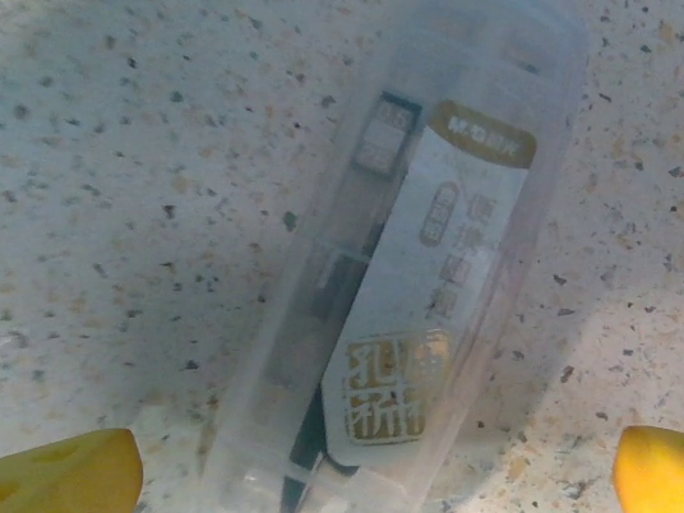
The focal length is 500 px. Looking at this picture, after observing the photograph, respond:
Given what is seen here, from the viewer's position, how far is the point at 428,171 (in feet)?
0.376

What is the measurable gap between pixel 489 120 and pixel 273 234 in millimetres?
56

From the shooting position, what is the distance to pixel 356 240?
0.375 feet

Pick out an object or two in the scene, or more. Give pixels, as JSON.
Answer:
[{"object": "clear plastic case", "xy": [393, 305]}]

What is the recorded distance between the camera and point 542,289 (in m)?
0.112

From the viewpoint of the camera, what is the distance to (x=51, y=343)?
0.381ft

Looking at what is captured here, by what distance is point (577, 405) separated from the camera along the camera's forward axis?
11.1 centimetres

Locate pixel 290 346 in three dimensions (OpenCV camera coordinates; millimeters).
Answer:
(-12, 20, 114)

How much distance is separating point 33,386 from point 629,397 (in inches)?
5.39

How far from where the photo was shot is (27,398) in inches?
4.56

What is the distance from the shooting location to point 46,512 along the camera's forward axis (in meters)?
0.071

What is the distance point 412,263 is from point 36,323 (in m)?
0.087

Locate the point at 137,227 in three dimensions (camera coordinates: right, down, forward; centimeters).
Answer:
(-4.7, -0.7, 11.7)

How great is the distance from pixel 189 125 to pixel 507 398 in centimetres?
9.6

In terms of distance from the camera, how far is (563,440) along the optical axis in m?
0.111
